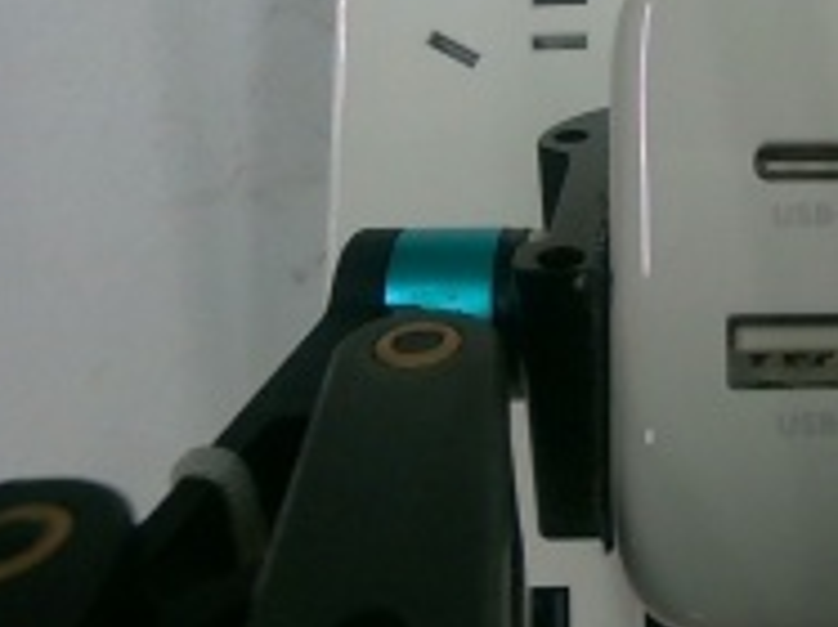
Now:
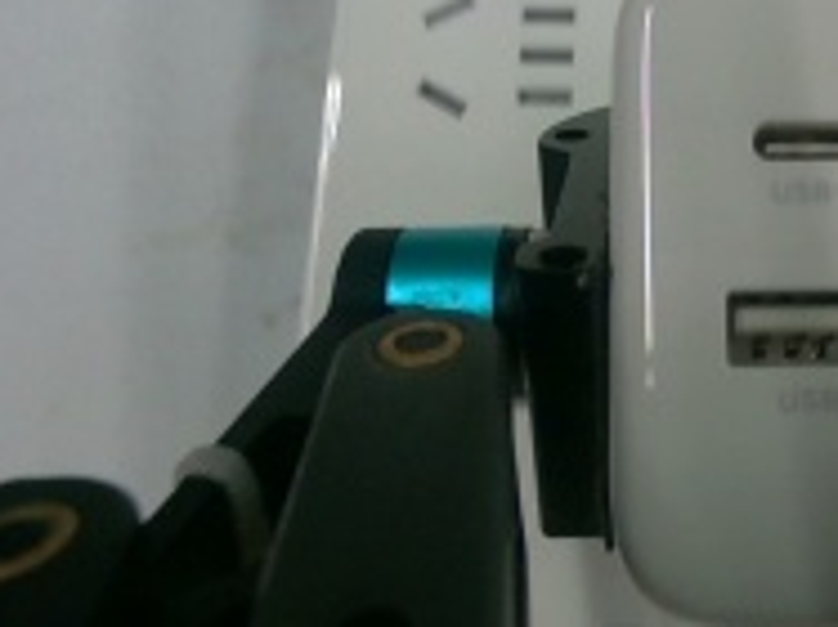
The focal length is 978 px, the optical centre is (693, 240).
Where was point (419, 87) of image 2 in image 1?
[429, 38]
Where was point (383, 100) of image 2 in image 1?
[392, 55]
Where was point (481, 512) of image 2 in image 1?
on the gripper
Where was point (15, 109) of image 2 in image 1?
[29, 72]
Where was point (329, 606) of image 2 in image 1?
on the gripper
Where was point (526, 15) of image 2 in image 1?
out of view
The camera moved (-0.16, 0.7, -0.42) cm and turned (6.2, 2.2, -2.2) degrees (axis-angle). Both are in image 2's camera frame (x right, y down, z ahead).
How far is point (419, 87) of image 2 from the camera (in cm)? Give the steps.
Match in image 1: (429, 38)
Lens distortion: small
With the camera's turn undone = (429, 38) rotated by (-6.2, -2.2, 2.2) degrees = (399, 134)
Disparity in y = 134 - 87 = 47 px
Pixels from centre = 134 - 240 = -106 px
Depth = (focal length * move down - pixels from centre * move ahead) / disparity = (978 * 0.7 - (-106) * (-0.42)) / 47 = (684.6 - 44.52) / 47 = 640.08 / 47 = 13.6 cm
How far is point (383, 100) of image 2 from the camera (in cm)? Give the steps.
Match in image 1: (392, 55)
Lens distortion: small
With the camera's turn undone = (392, 55) rotated by (-6.2, -2.2, 2.2) degrees = (361, 149)
Disparity in y = 149 - 100 = 49 px
Pixels from centre = 149 - 240 = -91 px
Depth = (focal length * move down - pixels from centre * move ahead) / disparity = (978 * 0.7 - (-91) * (-0.42)) / 49 = (684.6 - 38.22) / 49 = 646.38 / 49 = 13.2 cm
